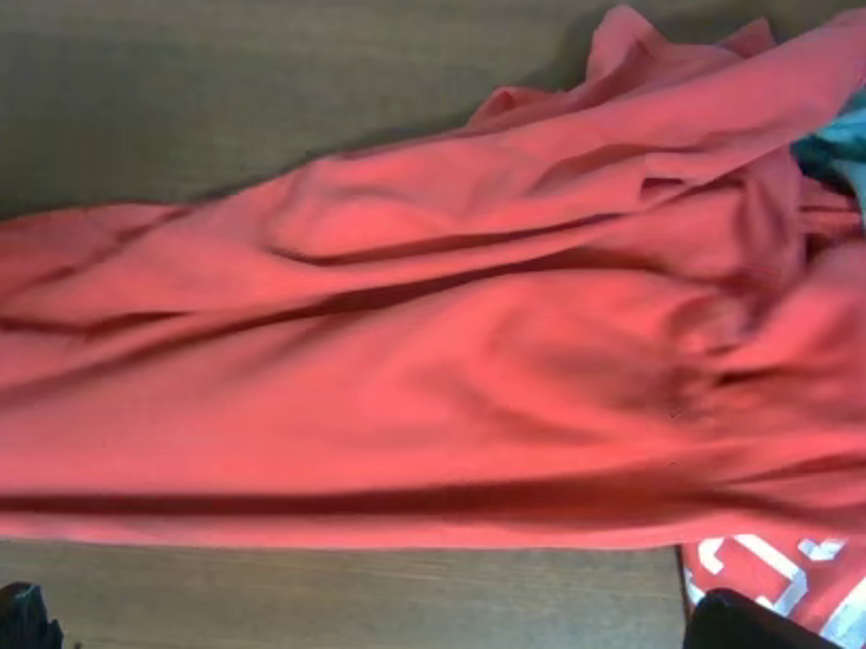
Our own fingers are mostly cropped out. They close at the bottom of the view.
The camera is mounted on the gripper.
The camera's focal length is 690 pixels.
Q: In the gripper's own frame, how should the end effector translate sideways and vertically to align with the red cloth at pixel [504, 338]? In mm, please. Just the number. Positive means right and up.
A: (+69, -62)
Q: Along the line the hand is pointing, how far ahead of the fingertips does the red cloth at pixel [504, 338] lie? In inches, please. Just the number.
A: 10.4
